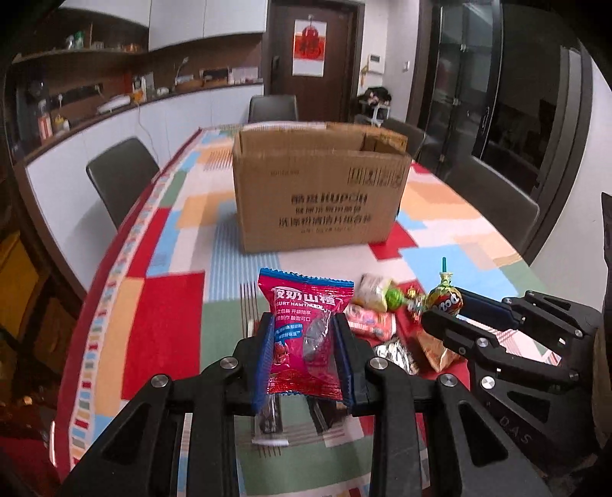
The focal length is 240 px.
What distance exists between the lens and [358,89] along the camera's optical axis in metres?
1.93

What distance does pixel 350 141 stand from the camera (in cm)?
37.4

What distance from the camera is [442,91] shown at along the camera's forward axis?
1271mm

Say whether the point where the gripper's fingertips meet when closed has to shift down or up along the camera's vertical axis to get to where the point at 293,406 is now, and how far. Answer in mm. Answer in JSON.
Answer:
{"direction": "down", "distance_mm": 101}

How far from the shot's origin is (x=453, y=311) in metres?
0.13

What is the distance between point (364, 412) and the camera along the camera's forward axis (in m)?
0.06

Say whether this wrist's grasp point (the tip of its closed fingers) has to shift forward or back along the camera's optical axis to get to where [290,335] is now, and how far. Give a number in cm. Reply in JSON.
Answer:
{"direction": "back", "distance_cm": 2.6}

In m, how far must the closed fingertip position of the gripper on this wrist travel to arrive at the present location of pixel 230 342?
0.14

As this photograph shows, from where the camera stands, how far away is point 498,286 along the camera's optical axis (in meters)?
0.31

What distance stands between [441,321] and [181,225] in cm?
41.5

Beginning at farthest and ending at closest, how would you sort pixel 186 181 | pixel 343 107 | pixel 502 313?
pixel 343 107
pixel 186 181
pixel 502 313

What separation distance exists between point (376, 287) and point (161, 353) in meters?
0.26

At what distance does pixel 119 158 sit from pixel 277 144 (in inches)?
28.79

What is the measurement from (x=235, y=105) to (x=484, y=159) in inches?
77.30

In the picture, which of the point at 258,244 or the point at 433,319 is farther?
the point at 258,244

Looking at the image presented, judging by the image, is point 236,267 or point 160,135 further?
point 160,135

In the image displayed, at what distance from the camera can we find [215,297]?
0.911 ft

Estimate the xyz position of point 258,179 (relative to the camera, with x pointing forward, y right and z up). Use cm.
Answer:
(25.4, -5.1, 9.2)

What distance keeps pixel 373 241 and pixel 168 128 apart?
2.10 m

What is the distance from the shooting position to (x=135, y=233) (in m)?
0.36

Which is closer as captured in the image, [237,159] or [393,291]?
[237,159]

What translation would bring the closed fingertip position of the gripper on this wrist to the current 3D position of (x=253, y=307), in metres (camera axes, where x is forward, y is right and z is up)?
(0.141, -0.060, -0.022)

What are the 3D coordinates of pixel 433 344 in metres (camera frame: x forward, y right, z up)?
(0.203, 0.133, -0.087)

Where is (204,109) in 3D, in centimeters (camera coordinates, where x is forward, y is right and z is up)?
(156.3, -83.7, 127.9)

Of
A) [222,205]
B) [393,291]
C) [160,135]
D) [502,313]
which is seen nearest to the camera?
[502,313]

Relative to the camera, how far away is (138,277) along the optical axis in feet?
0.94

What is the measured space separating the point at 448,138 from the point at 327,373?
2.00m
